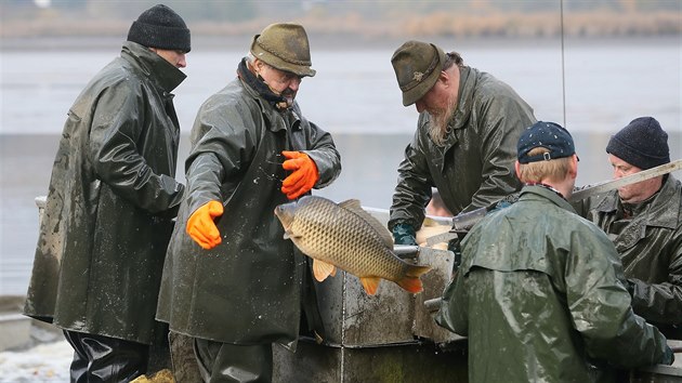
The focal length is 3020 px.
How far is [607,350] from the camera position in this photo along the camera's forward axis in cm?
1116

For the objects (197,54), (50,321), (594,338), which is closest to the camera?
(594,338)

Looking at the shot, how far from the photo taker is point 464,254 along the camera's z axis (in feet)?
38.5

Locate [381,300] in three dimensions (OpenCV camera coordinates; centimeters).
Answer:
(19, 51, 1423)

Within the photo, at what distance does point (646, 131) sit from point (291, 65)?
5.39ft

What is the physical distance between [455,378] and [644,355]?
3.58m

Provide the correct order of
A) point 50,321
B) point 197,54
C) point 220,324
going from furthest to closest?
point 197,54
point 50,321
point 220,324

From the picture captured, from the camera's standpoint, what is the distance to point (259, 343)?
13539mm

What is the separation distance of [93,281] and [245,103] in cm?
176

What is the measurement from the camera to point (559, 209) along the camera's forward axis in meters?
11.3

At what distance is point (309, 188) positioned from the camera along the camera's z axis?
536 inches

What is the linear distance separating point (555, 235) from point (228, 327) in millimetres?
2585

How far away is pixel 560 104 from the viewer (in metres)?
48.2

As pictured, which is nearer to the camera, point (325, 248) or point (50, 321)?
point (325, 248)

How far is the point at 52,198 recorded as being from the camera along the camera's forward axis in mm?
15492

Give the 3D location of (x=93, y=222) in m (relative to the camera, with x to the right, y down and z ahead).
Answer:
(-1.23, 0.15, 14.97)

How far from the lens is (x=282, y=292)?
1369cm

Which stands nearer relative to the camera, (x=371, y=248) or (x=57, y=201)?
(x=371, y=248)

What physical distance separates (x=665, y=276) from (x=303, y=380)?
2133mm

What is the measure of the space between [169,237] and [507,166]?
5.98 ft

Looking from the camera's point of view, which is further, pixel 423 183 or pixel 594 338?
pixel 423 183

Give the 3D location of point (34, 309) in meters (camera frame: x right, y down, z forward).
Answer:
(-1.58, 0.61, 15.57)

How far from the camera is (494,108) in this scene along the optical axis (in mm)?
14898
